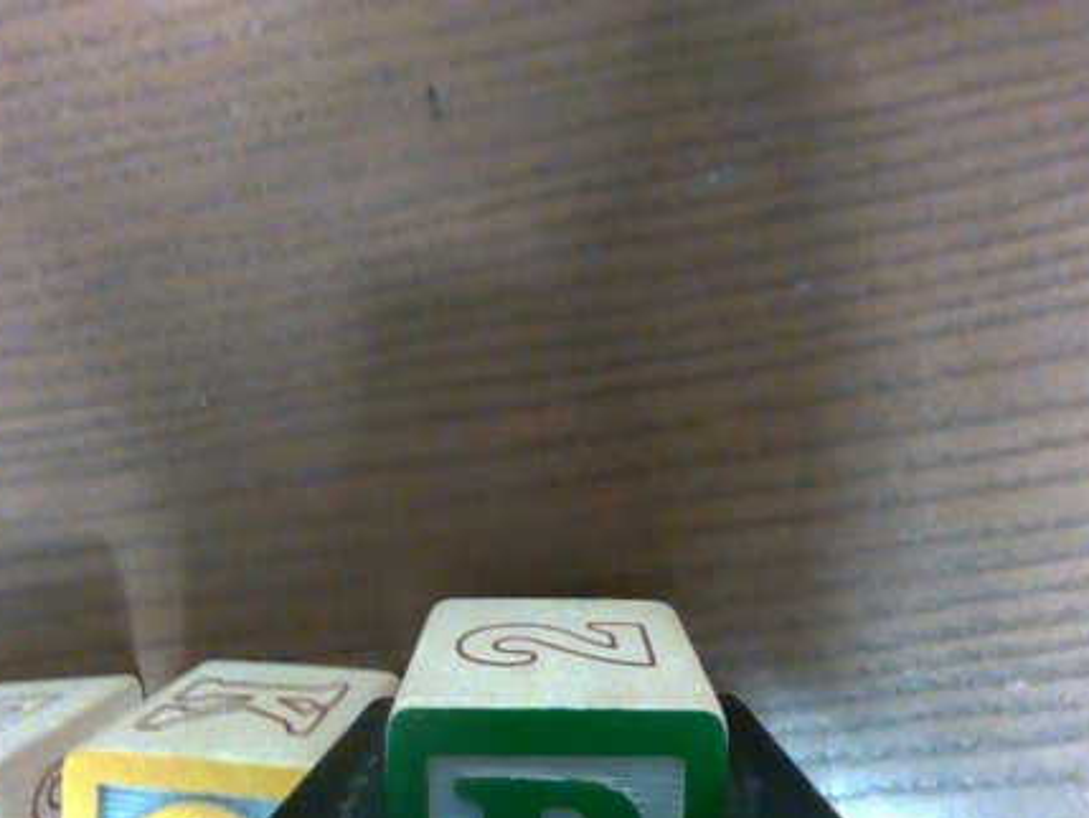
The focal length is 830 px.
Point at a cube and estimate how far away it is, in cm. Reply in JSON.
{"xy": [557, 776], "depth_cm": 7.1}
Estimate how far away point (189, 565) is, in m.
0.11
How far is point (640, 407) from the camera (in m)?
0.11
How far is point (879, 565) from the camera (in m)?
0.11
